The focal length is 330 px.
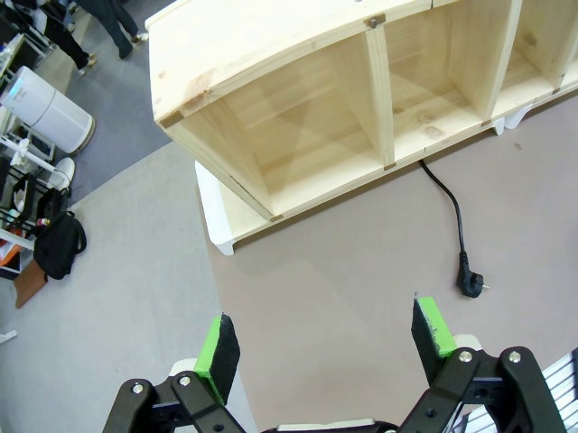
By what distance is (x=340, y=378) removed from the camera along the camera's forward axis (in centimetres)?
45.4

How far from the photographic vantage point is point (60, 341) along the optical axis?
1.622 metres

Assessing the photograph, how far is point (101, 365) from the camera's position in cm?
147.4

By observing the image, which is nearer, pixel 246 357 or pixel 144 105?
pixel 246 357

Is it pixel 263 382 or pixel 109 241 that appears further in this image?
pixel 109 241

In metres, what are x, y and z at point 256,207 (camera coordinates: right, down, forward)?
(-0.044, -0.018, 0.448)

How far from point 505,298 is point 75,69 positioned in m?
3.876

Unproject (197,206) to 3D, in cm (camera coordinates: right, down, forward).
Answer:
(-45.5, -7.6, 158.6)

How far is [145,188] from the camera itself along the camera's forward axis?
68.37 inches

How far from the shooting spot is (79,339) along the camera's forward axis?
1.574 m

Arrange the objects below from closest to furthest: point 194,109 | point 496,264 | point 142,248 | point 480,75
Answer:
point 194,109
point 480,75
point 496,264
point 142,248

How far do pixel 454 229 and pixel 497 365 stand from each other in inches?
17.42

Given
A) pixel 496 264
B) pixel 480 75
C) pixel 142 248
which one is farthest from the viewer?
pixel 142 248

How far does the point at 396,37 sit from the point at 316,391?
0.593 m

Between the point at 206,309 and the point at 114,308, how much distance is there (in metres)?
0.602

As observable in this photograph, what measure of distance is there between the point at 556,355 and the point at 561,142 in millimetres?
380

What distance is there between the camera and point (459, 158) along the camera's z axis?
50.0cm

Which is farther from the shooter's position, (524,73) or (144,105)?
(144,105)

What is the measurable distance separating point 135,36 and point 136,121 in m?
1.091

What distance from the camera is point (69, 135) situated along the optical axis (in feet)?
6.537

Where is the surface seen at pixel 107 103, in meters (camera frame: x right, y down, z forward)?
(-1.417, -0.926, 2.179)

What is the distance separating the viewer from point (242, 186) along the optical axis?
39.2 cm

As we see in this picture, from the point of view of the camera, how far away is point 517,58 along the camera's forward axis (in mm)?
447
